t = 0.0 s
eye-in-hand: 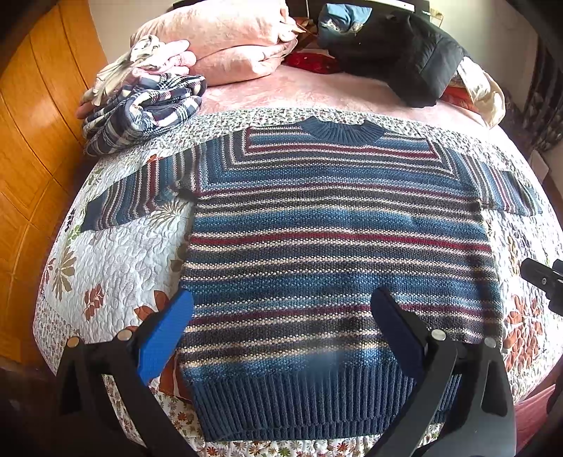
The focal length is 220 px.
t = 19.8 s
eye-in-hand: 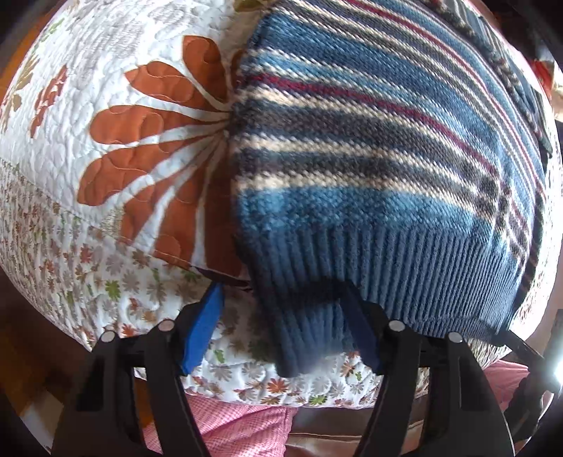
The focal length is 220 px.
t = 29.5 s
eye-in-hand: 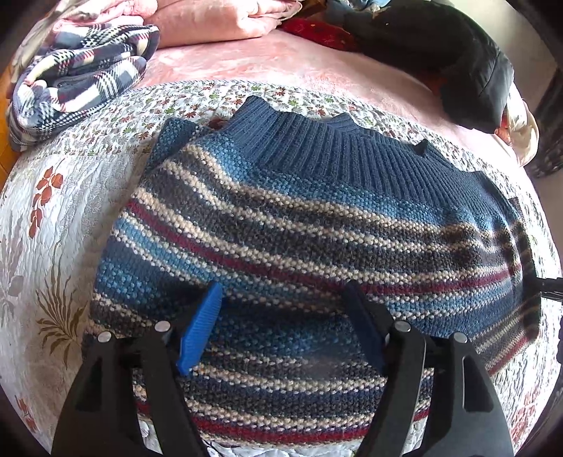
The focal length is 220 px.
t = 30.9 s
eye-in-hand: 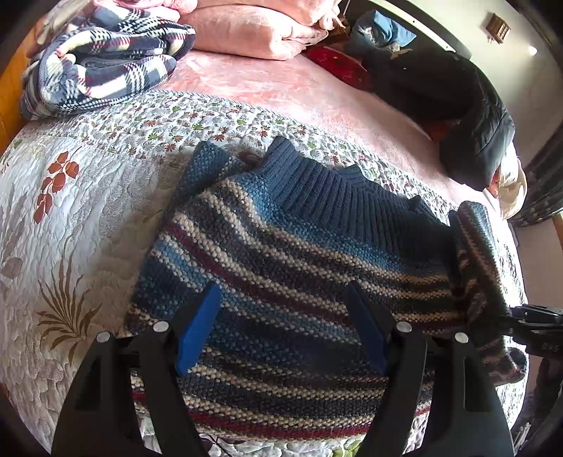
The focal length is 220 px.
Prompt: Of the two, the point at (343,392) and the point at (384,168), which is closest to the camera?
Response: point at (343,392)

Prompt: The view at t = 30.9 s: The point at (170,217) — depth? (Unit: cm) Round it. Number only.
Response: 14

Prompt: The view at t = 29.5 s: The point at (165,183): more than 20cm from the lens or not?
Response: Nope.

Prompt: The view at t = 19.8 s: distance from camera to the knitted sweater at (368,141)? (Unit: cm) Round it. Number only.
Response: 9

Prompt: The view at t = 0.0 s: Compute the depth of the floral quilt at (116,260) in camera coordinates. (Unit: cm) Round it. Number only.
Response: 31

